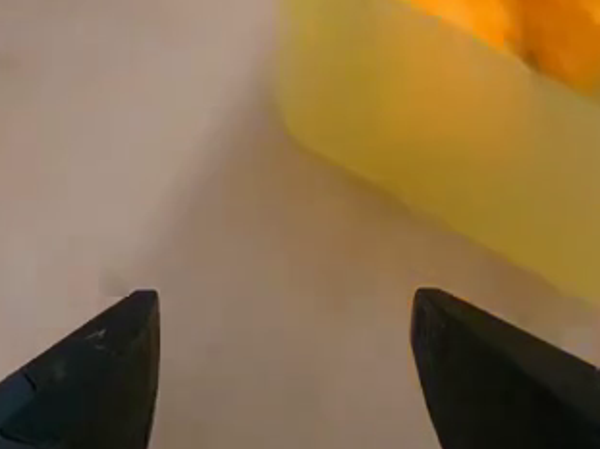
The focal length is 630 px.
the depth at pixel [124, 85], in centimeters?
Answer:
Close to 15.1cm.
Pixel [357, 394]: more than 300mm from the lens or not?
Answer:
no
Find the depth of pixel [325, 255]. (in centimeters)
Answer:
Somewhere near 15.0cm.
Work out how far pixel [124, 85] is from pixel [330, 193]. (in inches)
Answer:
Around 2.3in, point to point.
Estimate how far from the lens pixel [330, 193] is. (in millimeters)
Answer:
It's 156mm away.
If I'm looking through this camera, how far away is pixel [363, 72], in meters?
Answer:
Close to 0.119m.
